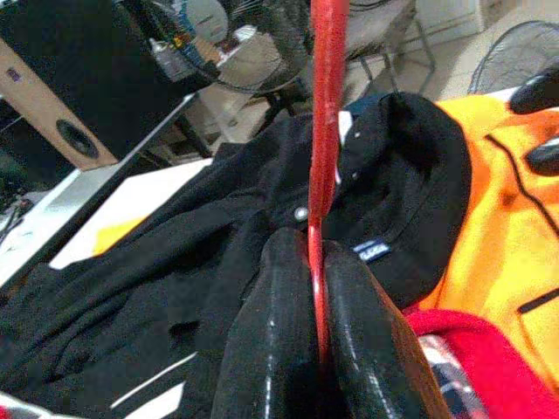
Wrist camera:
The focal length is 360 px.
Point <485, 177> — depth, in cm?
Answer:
~23.4 centimeters
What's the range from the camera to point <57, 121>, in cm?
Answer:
~82.4 centimeters
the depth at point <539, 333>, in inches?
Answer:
~6.3 inches
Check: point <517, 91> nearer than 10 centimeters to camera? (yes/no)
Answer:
no
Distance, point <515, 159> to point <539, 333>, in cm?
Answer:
~12.0 centimeters
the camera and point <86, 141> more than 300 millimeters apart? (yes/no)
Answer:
yes
